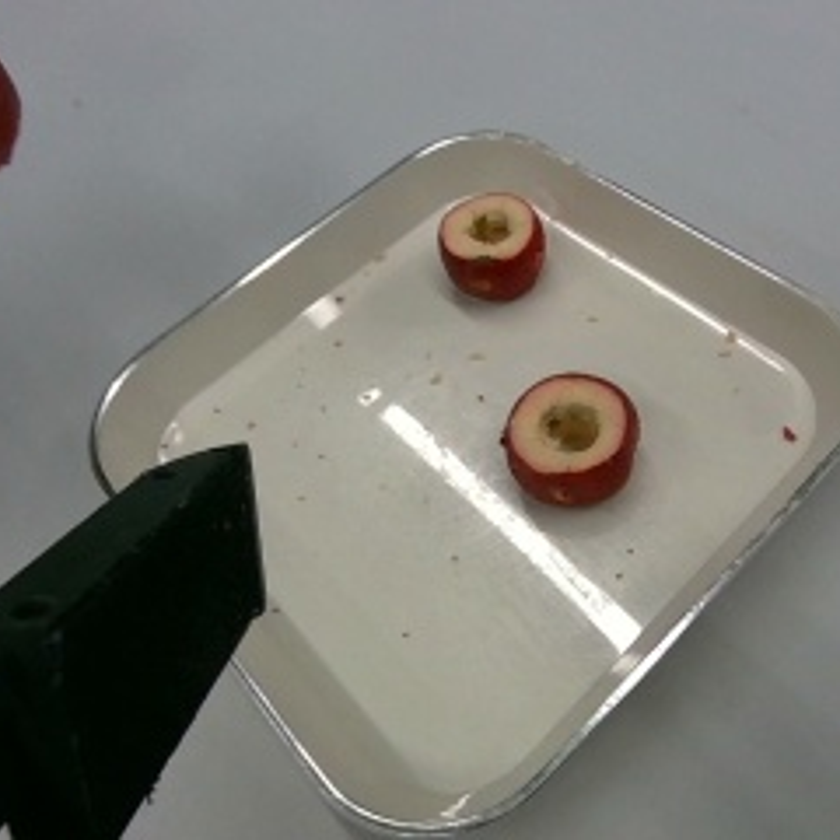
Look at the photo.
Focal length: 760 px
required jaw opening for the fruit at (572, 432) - 28 millimeters
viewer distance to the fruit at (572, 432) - 171 millimeters
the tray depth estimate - 167 millimeters
